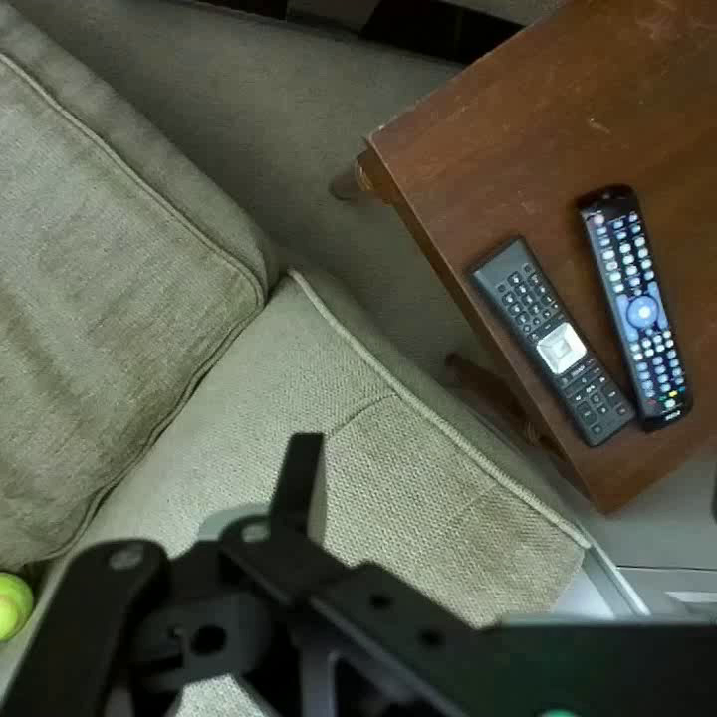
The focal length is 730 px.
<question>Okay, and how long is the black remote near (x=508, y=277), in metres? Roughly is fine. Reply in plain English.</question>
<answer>Roughly 0.18 m.</answer>
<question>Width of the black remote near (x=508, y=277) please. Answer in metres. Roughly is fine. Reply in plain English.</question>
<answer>Around 0.04 m across.</answer>
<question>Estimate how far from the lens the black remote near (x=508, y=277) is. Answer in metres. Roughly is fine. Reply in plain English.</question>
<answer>Approximately 0.58 m.</answer>
